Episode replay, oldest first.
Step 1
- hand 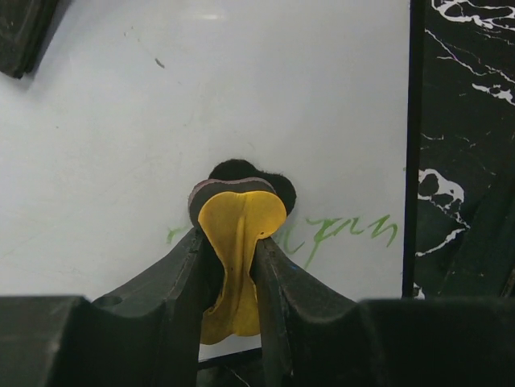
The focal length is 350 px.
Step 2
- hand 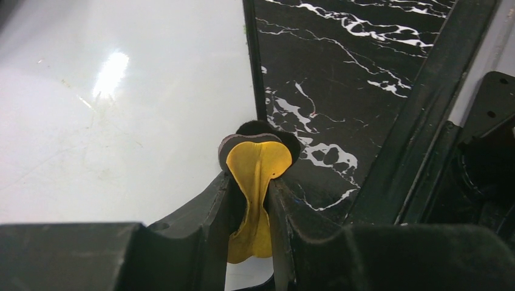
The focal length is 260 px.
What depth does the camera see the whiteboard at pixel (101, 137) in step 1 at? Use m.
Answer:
0.127 meters.
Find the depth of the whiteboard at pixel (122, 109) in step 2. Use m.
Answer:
0.139 meters.
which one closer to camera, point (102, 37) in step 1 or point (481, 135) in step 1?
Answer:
Point (102, 37) in step 1.
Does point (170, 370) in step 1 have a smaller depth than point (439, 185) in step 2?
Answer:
Yes.
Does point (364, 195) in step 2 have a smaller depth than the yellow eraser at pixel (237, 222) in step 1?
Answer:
No.
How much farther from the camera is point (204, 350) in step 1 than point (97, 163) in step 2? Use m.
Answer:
0.036 meters.
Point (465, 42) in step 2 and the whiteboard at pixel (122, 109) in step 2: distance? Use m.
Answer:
0.327 meters.
